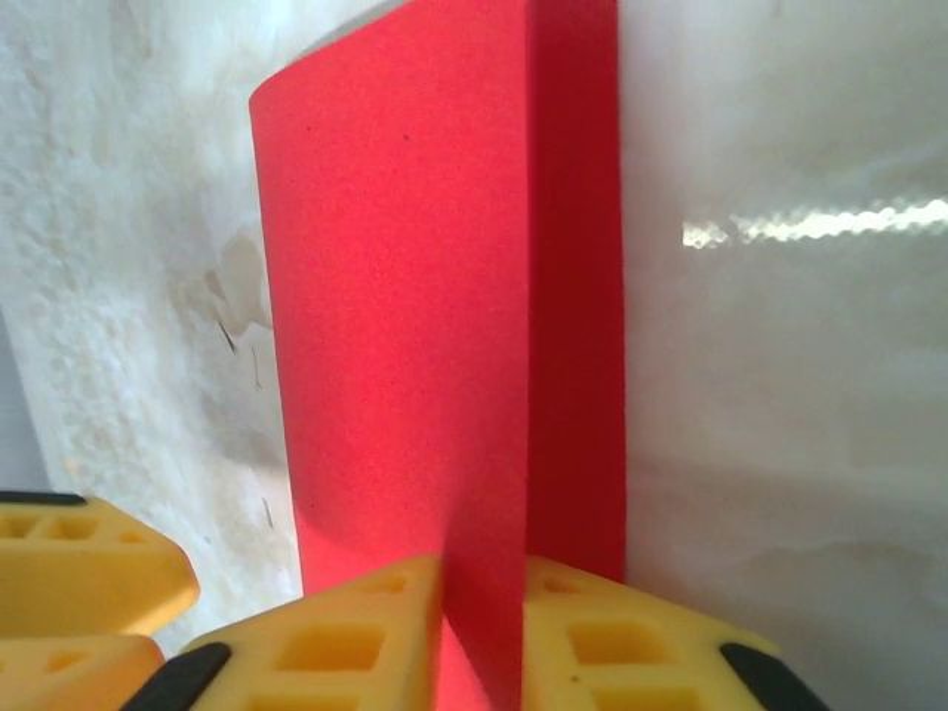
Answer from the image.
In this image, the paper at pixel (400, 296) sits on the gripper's left.
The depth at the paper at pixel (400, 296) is 10 cm.
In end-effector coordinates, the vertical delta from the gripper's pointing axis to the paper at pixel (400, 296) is 4 cm up.
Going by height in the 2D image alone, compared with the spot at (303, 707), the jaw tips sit higher.
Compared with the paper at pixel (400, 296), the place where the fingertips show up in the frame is lower.
